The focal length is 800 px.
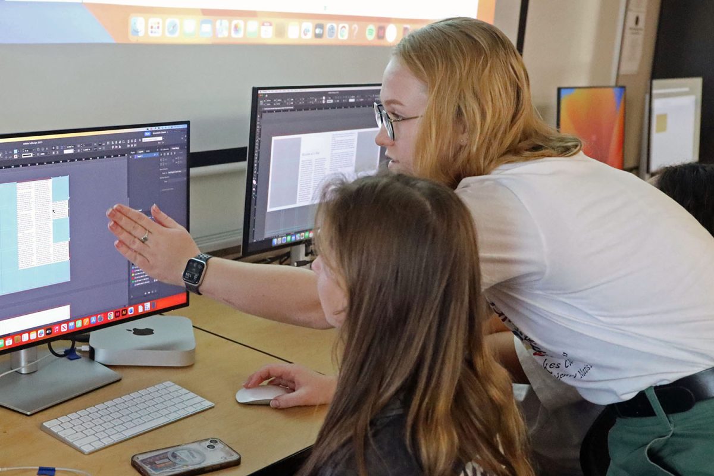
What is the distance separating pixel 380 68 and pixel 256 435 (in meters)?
1.43

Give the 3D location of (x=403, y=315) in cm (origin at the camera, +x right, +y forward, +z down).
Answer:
(6, 102, 10)

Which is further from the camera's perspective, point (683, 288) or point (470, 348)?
point (683, 288)

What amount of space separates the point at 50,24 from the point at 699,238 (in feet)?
4.30

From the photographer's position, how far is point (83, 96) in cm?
172

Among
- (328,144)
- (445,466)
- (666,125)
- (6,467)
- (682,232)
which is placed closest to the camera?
(445,466)

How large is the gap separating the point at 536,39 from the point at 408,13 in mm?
859

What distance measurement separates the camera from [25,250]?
4.33ft

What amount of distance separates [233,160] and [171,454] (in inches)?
40.0

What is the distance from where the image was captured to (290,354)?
5.36ft

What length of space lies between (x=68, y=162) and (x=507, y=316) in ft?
2.62

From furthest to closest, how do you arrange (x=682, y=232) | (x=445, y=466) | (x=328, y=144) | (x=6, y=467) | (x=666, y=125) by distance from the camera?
(x=666, y=125) > (x=328, y=144) > (x=682, y=232) > (x=6, y=467) > (x=445, y=466)

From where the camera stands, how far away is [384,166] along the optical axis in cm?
130

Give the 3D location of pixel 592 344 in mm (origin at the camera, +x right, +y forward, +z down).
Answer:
(394, 1337, 177)

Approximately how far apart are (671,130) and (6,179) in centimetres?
298

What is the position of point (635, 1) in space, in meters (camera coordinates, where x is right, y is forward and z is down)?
(1.28, 3.67, -1.08)

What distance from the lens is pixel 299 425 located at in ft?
4.41

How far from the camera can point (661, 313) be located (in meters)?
1.32

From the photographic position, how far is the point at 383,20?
2402 millimetres

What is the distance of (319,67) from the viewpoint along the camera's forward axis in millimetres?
2246

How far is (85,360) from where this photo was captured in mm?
1511

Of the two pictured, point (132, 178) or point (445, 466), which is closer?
point (445, 466)

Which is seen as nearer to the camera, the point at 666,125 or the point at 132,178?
the point at 132,178
